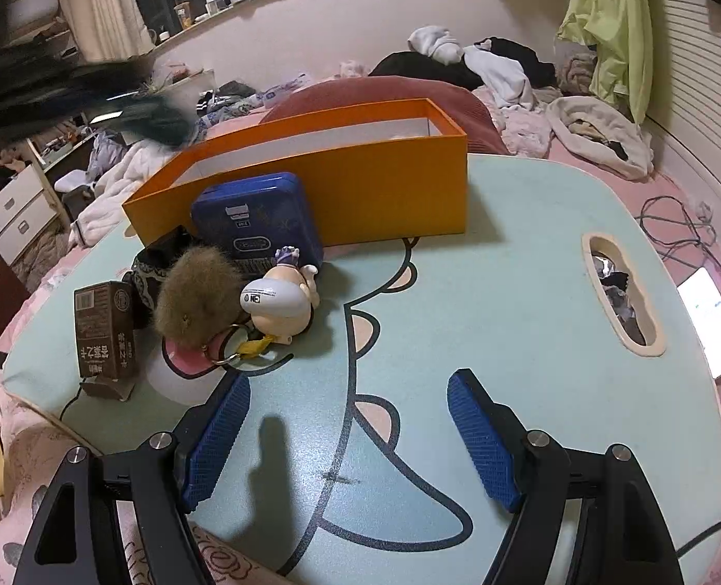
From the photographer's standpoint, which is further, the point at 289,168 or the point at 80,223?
the point at 80,223

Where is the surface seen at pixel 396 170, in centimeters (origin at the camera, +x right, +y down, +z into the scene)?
(2.1, -6.9, 17.0)

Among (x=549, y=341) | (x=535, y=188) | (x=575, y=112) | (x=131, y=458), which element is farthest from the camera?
(x=575, y=112)

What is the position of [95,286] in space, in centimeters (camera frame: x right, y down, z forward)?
(-15.2, -0.3, 13.7)

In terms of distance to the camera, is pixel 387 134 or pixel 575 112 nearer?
pixel 387 134

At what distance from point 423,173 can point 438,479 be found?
153 millimetres

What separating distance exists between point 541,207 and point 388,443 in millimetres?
203

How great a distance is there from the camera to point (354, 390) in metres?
0.132

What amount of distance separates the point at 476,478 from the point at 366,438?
46mm

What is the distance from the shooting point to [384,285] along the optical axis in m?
0.177

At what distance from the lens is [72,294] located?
24.3cm

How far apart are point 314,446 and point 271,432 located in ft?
0.068

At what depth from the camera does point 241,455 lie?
115mm

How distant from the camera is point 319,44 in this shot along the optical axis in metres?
1.100

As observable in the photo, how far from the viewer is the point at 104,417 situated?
0.131 metres

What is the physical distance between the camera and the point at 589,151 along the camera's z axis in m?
0.550

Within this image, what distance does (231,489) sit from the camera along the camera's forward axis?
103mm

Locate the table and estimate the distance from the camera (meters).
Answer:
(503, 266), 0.173 meters
